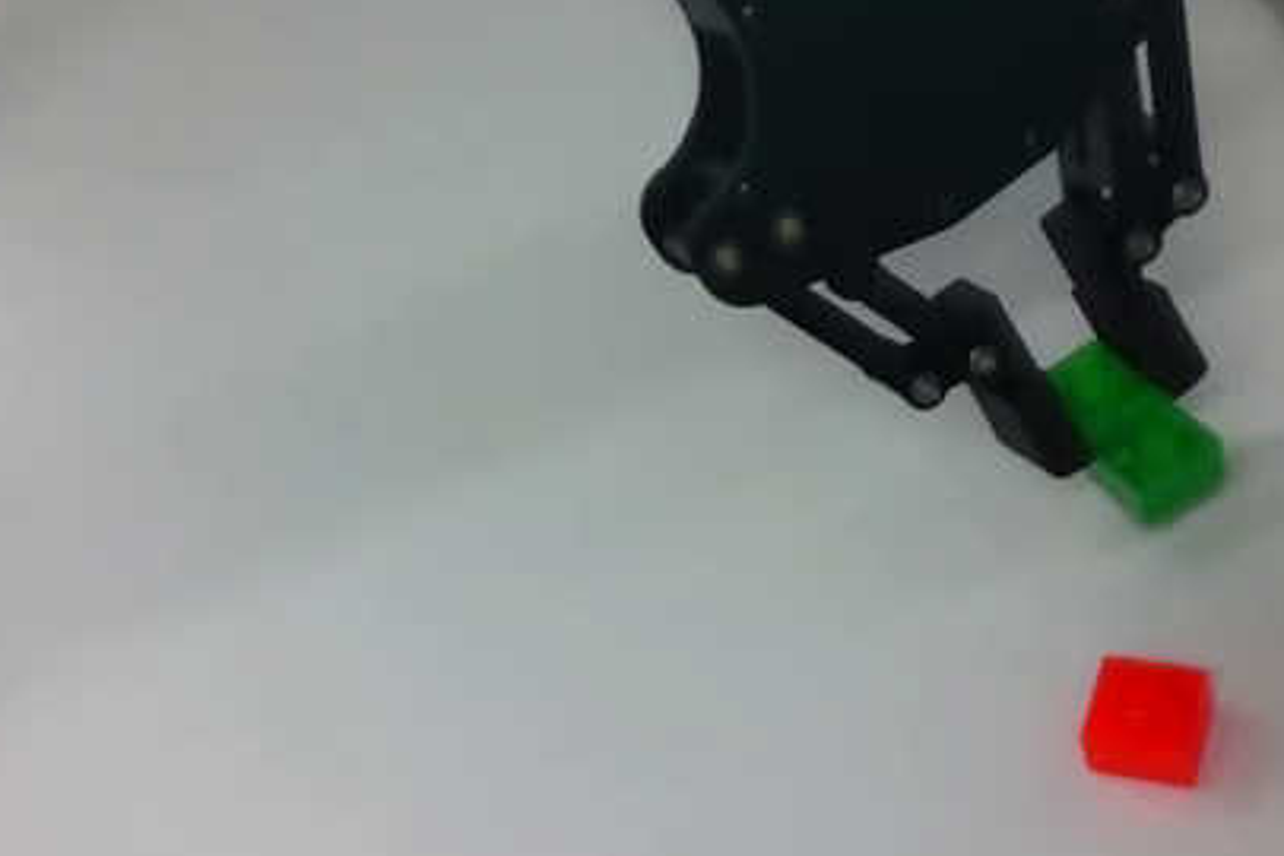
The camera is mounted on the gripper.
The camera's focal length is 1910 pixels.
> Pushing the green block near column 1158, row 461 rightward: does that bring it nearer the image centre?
no
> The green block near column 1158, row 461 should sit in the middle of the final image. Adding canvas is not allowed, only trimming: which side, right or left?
left
